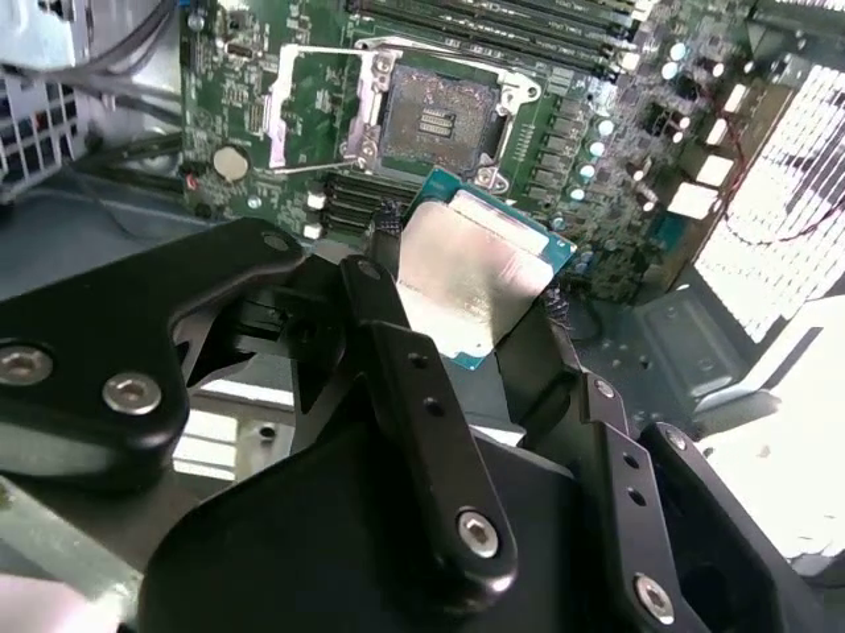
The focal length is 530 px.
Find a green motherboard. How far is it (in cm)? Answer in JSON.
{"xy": [324, 104], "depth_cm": 29.3}
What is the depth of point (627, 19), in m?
0.261
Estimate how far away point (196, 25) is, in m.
0.270
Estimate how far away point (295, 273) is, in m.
0.106
